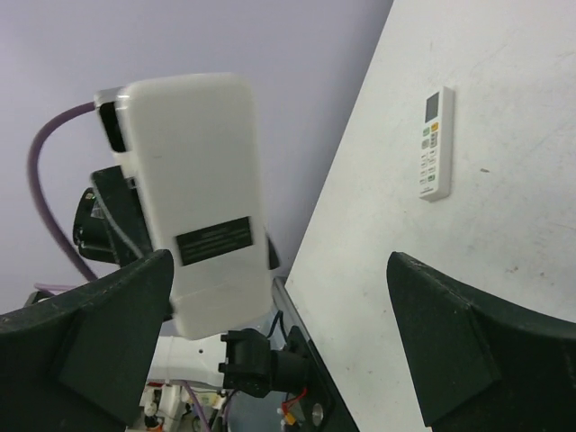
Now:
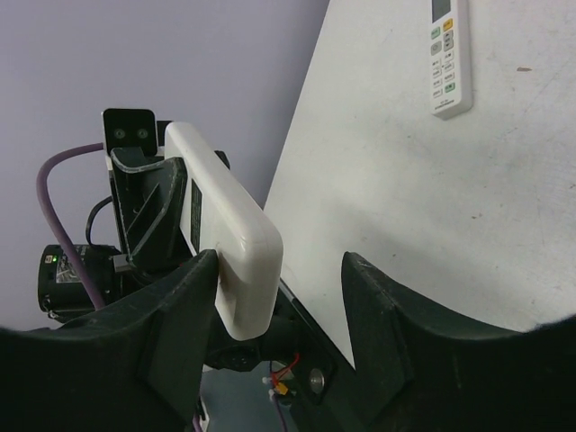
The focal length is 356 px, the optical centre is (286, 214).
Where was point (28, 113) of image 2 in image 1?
hidden
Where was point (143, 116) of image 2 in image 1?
moved
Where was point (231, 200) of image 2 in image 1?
moved
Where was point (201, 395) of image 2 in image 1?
[228, 421]
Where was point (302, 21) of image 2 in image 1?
[338, 100]
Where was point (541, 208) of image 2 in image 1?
[486, 285]
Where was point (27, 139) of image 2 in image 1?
hidden
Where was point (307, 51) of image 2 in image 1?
[341, 125]
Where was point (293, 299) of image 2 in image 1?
[309, 340]
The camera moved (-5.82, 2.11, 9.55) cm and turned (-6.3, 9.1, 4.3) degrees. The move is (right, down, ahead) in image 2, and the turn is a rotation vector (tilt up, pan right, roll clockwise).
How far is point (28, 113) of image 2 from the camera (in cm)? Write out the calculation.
Same point in image 1: hidden, so can't triangulate
Depth by eye ≈ 54.9 cm
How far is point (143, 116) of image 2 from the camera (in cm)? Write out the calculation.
Same point in image 1: it moved, so can't triangulate
Depth by eye ≈ 29.5 cm
